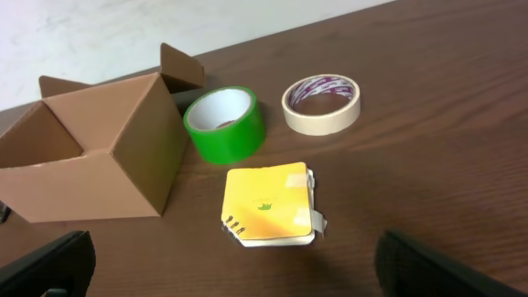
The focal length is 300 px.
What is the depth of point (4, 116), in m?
0.684
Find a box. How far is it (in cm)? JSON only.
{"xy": [81, 163], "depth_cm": 26.4}
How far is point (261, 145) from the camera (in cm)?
35.1
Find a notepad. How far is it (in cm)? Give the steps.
Position in the image: (270, 217)
Edges: (222, 211), (312, 202)
Apparent span = √((312 − 222)² + (211 − 202)²) = 90 px
Real span ≈ 8.2 cm
Depth = focal length × real span / apparent span = 300 × 8.2 / 90 = 27.3 cm
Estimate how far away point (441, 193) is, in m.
0.242
